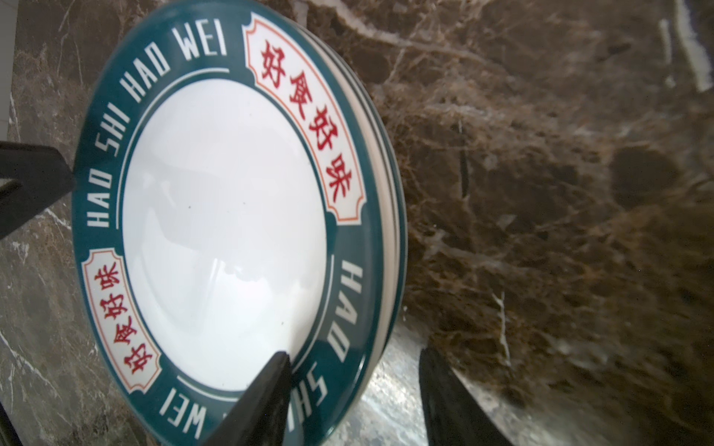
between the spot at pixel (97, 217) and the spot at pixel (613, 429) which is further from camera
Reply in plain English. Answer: The spot at pixel (97, 217) is more distant.
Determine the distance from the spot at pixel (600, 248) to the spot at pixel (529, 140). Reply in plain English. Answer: About 3.9 centimeters, straight-line.
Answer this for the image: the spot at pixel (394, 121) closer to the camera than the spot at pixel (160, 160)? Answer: Yes.
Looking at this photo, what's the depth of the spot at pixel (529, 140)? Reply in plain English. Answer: I'd say 8.6 centimeters.
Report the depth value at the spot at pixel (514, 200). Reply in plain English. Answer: It's roughly 8.8 centimeters from the lens.
